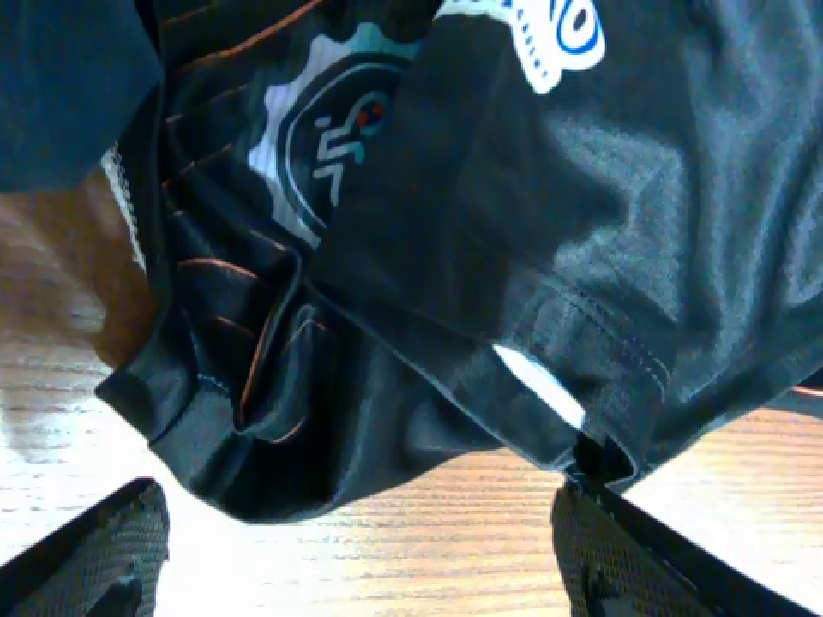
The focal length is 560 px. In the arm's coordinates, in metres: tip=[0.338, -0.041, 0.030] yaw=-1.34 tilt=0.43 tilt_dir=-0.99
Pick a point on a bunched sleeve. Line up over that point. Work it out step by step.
Bunched sleeve: pixel (239, 403)
Where the gripper would land: (317, 448)
Offset right in the picture ~ -0.014 m
Offset up in the picture ~ 0.011 m
Picture right, in the arm's axes = (cos(yaw), sin(yaw)) = (cos(-1.34), sin(-1.34)) = (0.229, -0.973)
Picture up, in the arm's axes = (-sin(yaw), cos(yaw)) = (0.973, 0.229)
Move = offset right * picture right + offset up * picture up = -0.014 * (0.229, -0.973) + 0.011 * (0.973, 0.229) = (0.007, 0.016) m
New position = tip + move = (0.338, -0.041) + (0.007, 0.016) = (0.345, -0.025) m
Distance to move = sqrt(0.007**2 + 0.016**2) = 0.017 m
Already lined up (within 0.02 m)? 0.017 < 0.02, so yes
